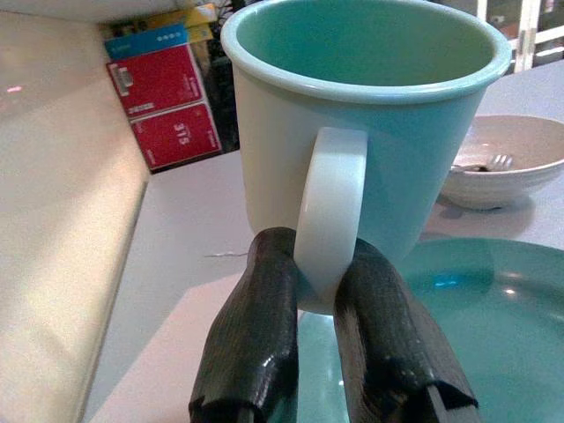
Seen from the camera, the point at (311, 24) lies at a depth of 13 cm.
The distance between the lens and the point at (319, 175) is 8 cm.
In this image, the depth of the point at (137, 90) is roughly 64 cm.
Measured from the camera, the closer of the point at (471, 332) and the point at (226, 151) is the point at (471, 332).
Given the point at (433, 116) and the point at (542, 241), the farther one from the lens is the point at (542, 241).
The actual distance between the point at (311, 24) and the point at (542, 241) is close to 28 cm.
The point at (319, 175) and the point at (433, 116) are 3 cm apart.
